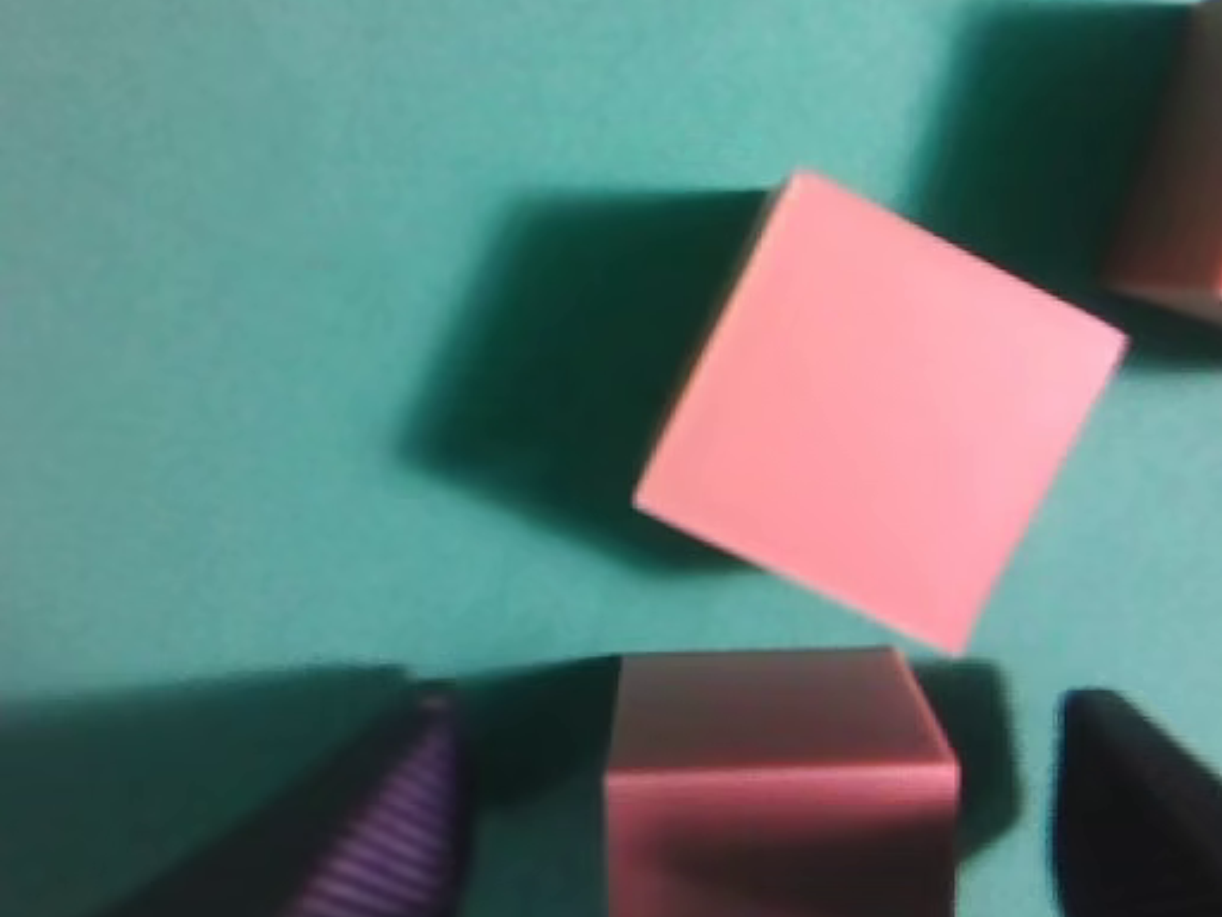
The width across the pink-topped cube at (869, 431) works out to 30 mm.
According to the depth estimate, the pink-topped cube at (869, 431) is 94 mm from the camera.
